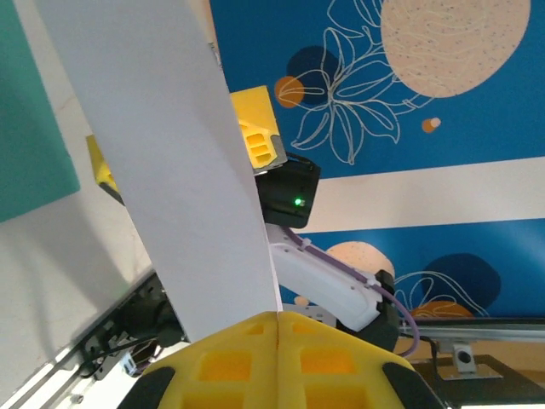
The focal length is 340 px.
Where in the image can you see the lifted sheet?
[187,170]

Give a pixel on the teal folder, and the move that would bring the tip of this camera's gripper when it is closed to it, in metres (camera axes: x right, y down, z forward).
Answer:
(34,111), offset (-0.302, -0.152, 0.324)

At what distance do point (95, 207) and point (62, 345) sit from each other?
7.57 inches

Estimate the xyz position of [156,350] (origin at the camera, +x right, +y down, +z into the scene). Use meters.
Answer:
(-0.214, 0.268, 0.609)

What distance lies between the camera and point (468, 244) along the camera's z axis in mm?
702

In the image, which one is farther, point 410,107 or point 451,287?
point 451,287

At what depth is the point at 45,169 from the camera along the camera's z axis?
42.6 centimetres

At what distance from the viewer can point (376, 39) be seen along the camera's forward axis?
615mm

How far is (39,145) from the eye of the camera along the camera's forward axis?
421mm

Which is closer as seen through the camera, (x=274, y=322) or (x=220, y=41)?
(x=274, y=322)

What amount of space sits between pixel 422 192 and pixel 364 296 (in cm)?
37.3

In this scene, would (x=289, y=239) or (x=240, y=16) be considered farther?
(x=240, y=16)

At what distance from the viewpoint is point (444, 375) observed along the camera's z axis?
73.4 cm

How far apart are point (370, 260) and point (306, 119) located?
1.140 ft

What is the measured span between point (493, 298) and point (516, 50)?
1.646 ft

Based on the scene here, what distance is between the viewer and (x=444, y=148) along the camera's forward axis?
2.138 ft

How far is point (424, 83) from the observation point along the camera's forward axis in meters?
0.623

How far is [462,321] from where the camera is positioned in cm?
74.8

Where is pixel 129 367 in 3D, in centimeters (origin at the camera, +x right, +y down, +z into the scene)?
(-23.7, 26.9, 54.6)
